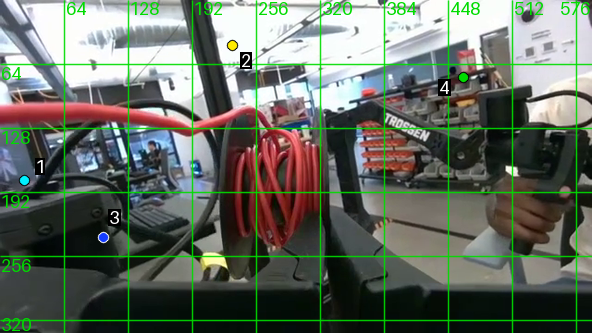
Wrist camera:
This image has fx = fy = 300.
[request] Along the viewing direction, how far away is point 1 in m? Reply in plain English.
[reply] Relative to the camera, point 1 sits at a depth of 1.06 metres.
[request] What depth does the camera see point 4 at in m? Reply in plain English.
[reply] Point 4 lies at roughly 2.86 metres from the camera.
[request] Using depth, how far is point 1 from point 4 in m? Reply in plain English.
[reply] Point 1 and point 4 sit about 3.28 metres from each other.
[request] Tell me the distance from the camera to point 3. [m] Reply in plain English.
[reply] As far as I can tell, point 3 is 0.20 metres from the camera.
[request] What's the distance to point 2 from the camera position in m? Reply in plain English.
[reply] The distance from the camera to point 2 is 4.63 metres.
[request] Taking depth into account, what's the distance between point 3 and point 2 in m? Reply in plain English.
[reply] A string stretched from point 3 to point 2 would measure 4.93 metres.
